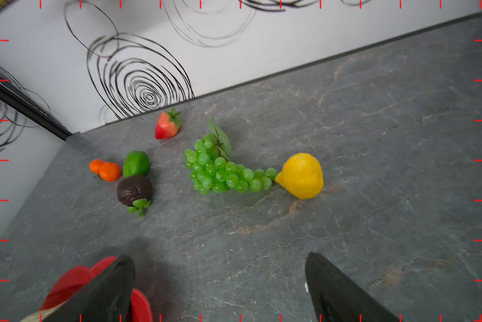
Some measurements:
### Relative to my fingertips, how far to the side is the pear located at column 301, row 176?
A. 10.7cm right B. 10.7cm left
A

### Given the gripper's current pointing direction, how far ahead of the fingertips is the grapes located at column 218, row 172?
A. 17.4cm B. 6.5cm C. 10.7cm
A

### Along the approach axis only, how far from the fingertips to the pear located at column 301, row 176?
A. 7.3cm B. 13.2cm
B

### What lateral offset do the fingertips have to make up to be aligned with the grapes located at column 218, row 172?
0.2cm right.

